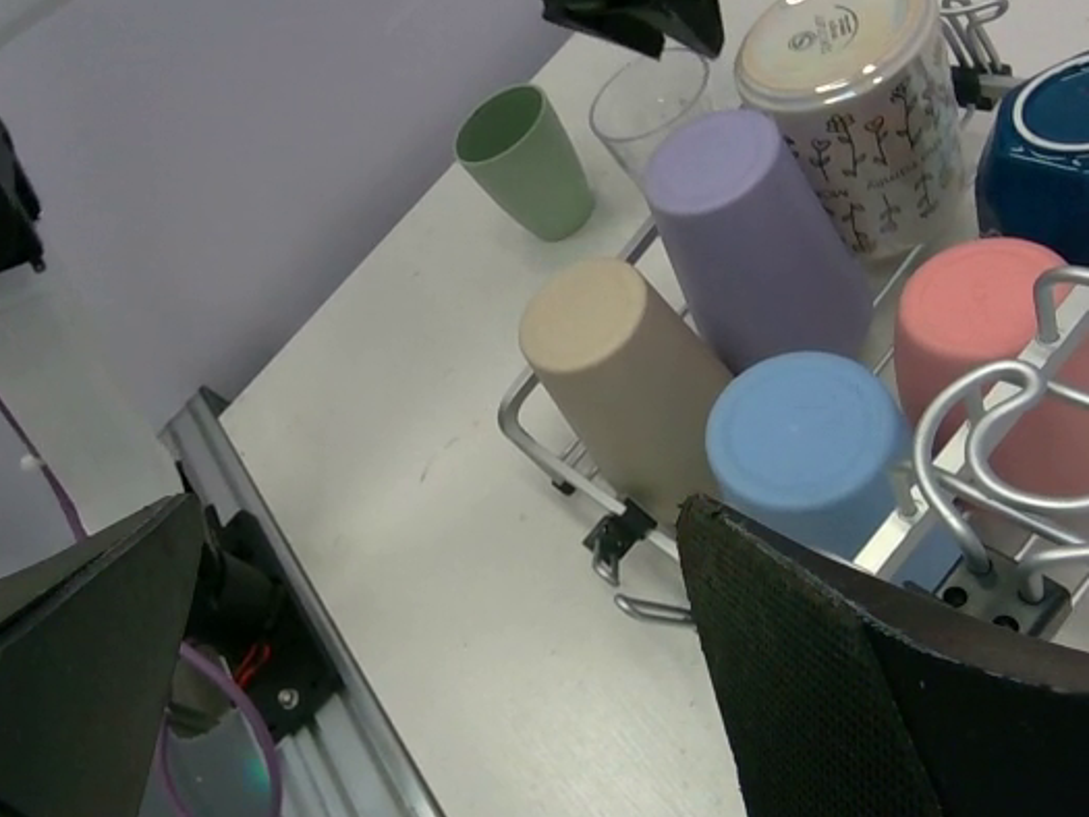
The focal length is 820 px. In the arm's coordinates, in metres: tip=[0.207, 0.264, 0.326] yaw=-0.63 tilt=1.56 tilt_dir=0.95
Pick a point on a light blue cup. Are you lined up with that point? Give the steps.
Light blue cup: pixel (805, 442)
Spot straight below the gripper: (838, 808)
Error right in the image ≈ 0.050 m (measured in the arm's xy plane; from this camera angle, the point appears left of the landing spot)
Error up in the image ≈ 0.071 m
Image right, in the arm's axes = (cos(yaw), sin(yaw)) = (cos(-0.63), sin(-0.63)) = (0.808, -0.589)
Image up, in the arm's axes = (-sin(yaw), cos(yaw)) = (0.589, 0.808)
Move = error right × image right + error up × image up = 0.050 × (0.808, -0.589) + 0.071 × (0.589, 0.808) = (0.082, 0.028) m
New position = tip + move = (0.207, 0.264) + (0.082, 0.028) = (0.289, 0.292) m
Distance to move = √(0.082² + 0.028²) = 0.087 m
Lined up (within 0.02 m)? 0.087 ≥ 0.02, so no
